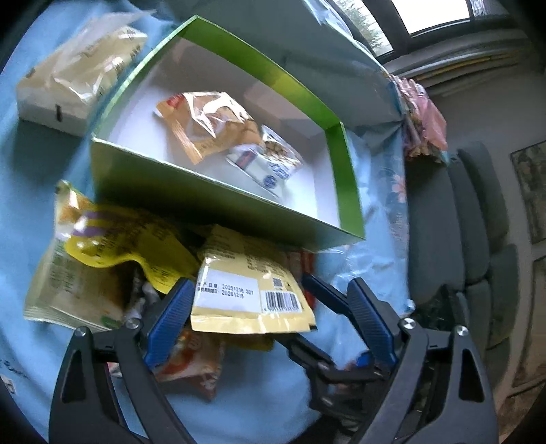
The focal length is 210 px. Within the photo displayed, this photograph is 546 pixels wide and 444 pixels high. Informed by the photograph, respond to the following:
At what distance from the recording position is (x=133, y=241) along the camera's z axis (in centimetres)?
10.5

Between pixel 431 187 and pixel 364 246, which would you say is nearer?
pixel 364 246

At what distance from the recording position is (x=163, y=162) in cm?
9.2

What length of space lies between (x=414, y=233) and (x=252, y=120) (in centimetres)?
82.4

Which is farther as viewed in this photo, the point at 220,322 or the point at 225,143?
the point at 225,143

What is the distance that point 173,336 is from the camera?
76 millimetres

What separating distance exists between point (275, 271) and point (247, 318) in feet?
0.169

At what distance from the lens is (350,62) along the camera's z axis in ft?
1.282

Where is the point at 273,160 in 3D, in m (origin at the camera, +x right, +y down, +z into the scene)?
(-0.001, -0.066, 0.213)

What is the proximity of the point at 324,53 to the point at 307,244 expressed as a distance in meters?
0.441

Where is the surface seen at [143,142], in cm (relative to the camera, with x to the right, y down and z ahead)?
(-11.4, -7.1, 14.8)

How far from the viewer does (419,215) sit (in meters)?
0.734

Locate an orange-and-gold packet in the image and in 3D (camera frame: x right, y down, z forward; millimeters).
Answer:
[208, 123], at (-57, -87, 161)

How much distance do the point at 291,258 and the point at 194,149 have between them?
0.457 feet

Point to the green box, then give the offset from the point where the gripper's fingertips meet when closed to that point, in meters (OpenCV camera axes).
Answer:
[347,184], offset (0.100, -0.087, 0.137)

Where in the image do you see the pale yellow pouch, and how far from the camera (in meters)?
(252, 293), 0.126 meters

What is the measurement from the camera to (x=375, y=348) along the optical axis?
6.9 centimetres

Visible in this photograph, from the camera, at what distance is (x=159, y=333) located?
0.216 ft

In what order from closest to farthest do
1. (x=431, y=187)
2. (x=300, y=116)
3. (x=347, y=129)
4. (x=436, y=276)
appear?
(x=300, y=116), (x=347, y=129), (x=436, y=276), (x=431, y=187)

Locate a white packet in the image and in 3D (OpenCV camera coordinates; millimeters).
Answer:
(269, 164), at (-5, -60, 204)

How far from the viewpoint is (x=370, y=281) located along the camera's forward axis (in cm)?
38.5
